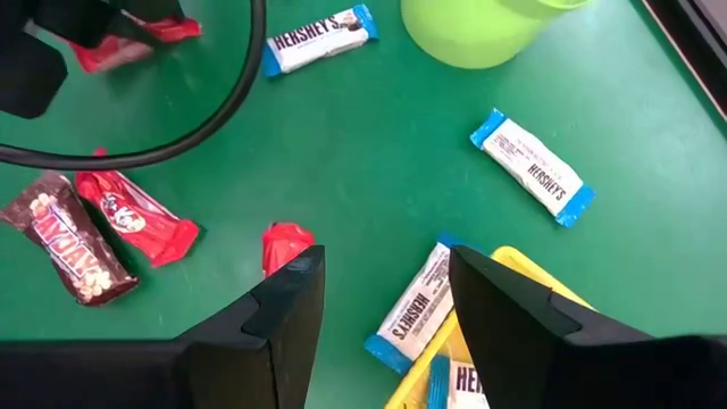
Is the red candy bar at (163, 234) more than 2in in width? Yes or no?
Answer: no
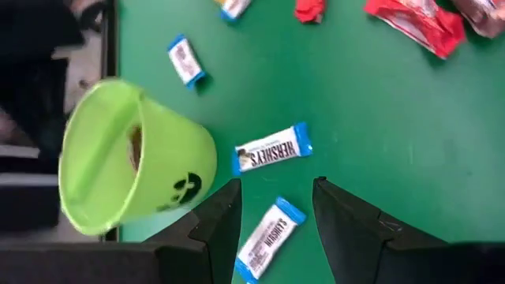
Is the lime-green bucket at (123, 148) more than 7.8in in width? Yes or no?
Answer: no
